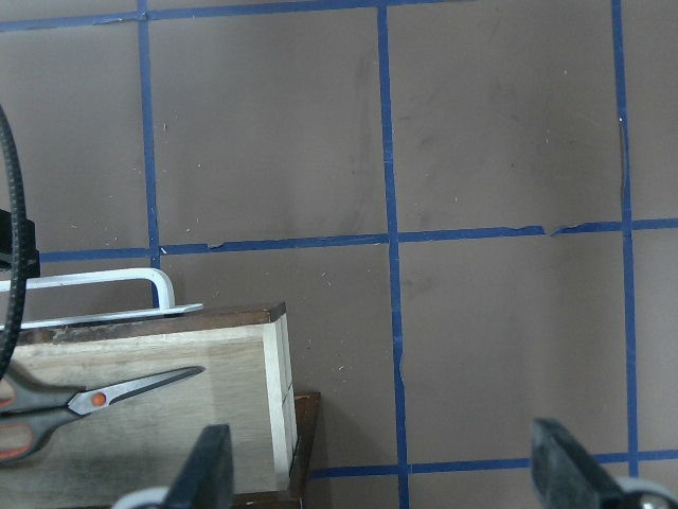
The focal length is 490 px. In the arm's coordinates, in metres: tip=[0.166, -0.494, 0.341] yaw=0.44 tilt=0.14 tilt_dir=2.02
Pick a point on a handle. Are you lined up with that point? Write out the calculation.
Handle: pixel (27, 432)
Spot straight below the gripper: (357, 325)
Error right in the image ≈ -0.227 m
Error up in the image ≈ -0.050 m
Image right, in the arm's axes = (cos(yaw), sin(yaw)) = (cos(0.44), sin(0.44)) = (0.905, 0.426)
Image up, in the arm's axes = (-sin(yaw), cos(yaw)) = (-0.426, 0.905)
Move = error right × image right + error up × image up = -0.227 × (0.905, 0.426) + (-0.050) × (-0.426, 0.905) = (-0.184, -0.142) m
Goal = tip + move = (0.166, -0.494) + (-0.184, -0.142) = (-0.018, -0.636) m
Length of the move = √((-0.184)² + (-0.142)²) = 0.232 m
Lined up (within 0.02 m)? 0.232 ≥ 0.02, so no
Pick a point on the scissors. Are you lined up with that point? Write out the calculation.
Scissors: pixel (36, 408)
Spot straight below the gripper: (357, 325)
Error right in the image ≈ -0.222 m
Error up in the image ≈ -0.035 m
Image right, in the arm's axes = (cos(yaw), sin(yaw)) = (cos(0.44), sin(0.44)) = (0.905, 0.426)
Image up, in the arm's axes = (-sin(yaw), cos(yaw)) = (-0.426, 0.905)
Move = error right × image right + error up × image up = -0.222 × (0.905, 0.426) + (-0.035) × (-0.426, 0.905) = (-0.186, -0.126) m
Goal = tip + move = (0.166, -0.494) + (-0.186, -0.126) = (-0.020, -0.620) m
Length of the move = √((-0.186)² + (-0.126)²) = 0.225 m
Lined up (within 0.02 m)? 0.225 ≥ 0.02, so no
